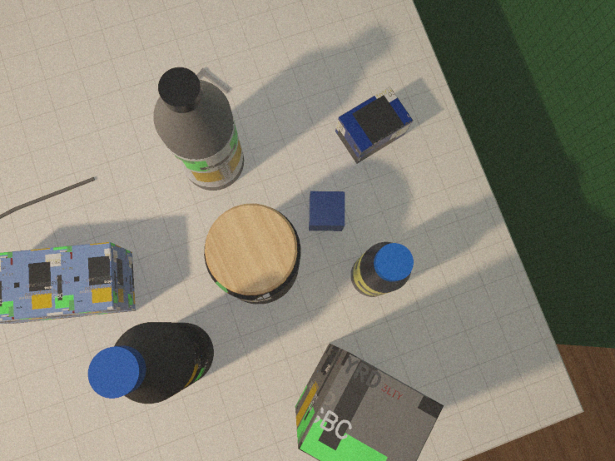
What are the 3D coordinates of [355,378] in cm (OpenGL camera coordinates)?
(3.1, -9.6, -38.3)

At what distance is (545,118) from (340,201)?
40.2 cm

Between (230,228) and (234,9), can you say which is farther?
(234,9)

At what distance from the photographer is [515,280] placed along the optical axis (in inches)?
23.60

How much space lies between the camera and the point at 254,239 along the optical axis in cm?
46.5

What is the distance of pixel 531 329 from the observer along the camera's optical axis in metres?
0.59

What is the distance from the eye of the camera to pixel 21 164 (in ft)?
1.98

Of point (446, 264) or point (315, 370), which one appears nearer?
point (315, 370)

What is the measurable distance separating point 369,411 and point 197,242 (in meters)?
0.28

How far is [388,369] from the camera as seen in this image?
581 mm

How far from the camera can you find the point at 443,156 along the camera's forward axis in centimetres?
61.8

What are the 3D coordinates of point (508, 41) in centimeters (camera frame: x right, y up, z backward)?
(28.8, 27.1, -83.3)

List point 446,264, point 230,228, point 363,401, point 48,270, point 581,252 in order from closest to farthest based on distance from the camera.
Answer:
1. point 363,401
2. point 230,228
3. point 48,270
4. point 446,264
5. point 581,252

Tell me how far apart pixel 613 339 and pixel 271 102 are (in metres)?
0.60

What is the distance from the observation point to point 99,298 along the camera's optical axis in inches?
20.09

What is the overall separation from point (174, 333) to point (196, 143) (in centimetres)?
14.8

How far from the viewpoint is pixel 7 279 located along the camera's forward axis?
511 millimetres
